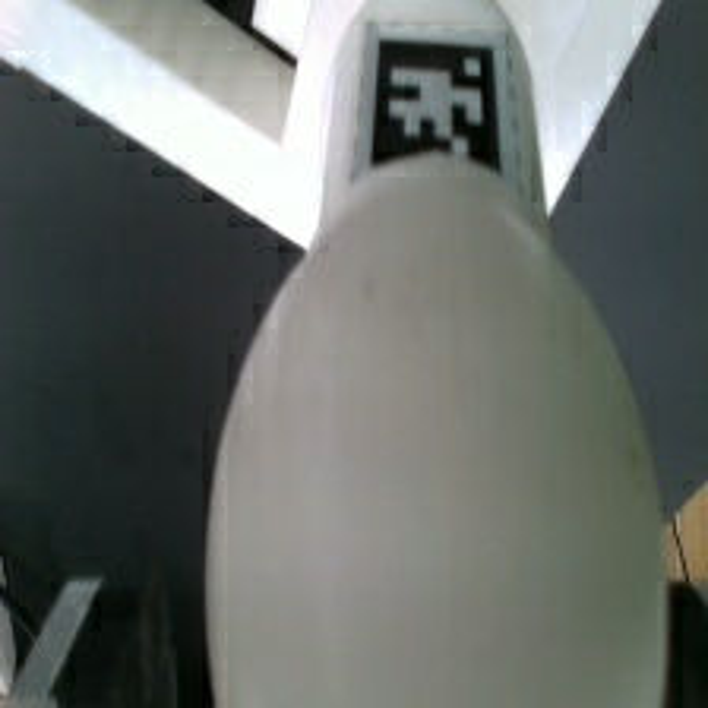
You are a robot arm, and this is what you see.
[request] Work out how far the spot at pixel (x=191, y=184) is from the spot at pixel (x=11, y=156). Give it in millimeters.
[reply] 77 mm
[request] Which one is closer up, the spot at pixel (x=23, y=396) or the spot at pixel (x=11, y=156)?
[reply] the spot at pixel (x=11, y=156)
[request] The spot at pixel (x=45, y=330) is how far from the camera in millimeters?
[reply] 255 mm
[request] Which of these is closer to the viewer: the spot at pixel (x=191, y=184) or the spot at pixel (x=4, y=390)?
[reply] the spot at pixel (x=191, y=184)
